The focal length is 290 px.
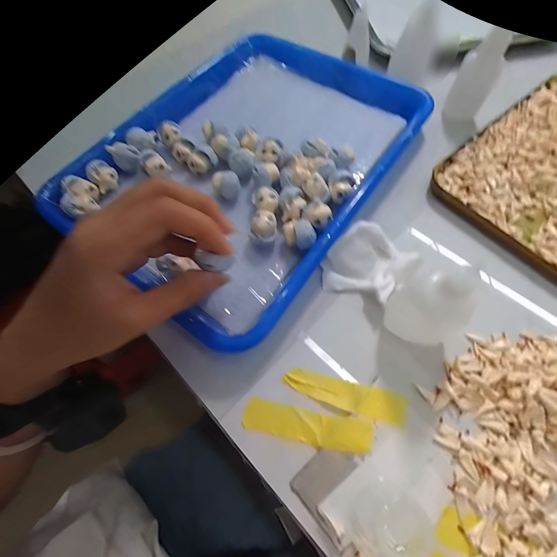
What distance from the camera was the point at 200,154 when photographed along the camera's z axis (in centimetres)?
27.4

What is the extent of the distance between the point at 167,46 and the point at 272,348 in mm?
324

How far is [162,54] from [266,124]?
0.120m

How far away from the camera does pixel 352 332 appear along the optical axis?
244 millimetres

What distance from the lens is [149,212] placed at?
5.64 inches

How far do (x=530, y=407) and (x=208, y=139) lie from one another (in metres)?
0.334

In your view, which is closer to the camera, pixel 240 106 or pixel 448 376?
pixel 448 376

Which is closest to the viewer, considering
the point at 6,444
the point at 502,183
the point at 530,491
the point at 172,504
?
the point at 530,491

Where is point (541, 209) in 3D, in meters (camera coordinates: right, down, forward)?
(0.234, -0.061, 0.258)

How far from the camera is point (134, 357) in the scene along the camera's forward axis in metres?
0.211

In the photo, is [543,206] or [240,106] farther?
[240,106]

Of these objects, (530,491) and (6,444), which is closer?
(530,491)

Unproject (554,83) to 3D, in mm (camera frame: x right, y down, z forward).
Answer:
(308, -217, 323)

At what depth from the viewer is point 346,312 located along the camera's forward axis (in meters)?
0.240

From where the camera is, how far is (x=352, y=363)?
9.65 inches

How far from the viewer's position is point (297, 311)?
232 mm

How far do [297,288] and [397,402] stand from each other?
4.05 inches

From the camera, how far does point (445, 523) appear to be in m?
0.166

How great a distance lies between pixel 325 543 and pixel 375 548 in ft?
0.092

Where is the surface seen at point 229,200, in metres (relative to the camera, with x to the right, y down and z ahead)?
(-0.045, -0.072, 0.266)

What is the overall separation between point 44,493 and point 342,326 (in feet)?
1.201

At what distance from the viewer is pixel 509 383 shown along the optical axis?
0.635 feet

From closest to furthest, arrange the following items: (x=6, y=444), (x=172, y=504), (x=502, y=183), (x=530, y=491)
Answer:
(x=530, y=491) → (x=6, y=444) → (x=502, y=183) → (x=172, y=504)
